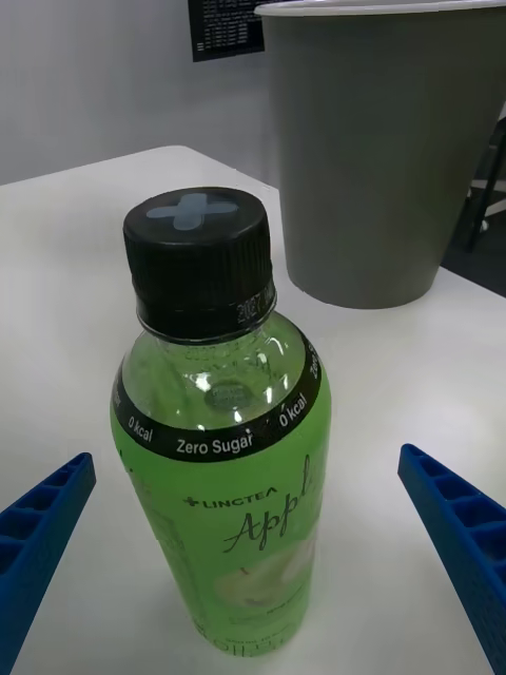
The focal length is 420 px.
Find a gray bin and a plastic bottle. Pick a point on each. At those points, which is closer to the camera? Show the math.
Gray bin: pixel (381, 159), depth ≈ 29.7 cm
Plastic bottle: pixel (221, 443), depth ≈ 9.3 cm
Depths: 9.3 < 29.7
Answer: plastic bottle
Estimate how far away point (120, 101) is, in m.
1.508
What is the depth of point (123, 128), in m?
1.562
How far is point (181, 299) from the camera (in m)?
0.082
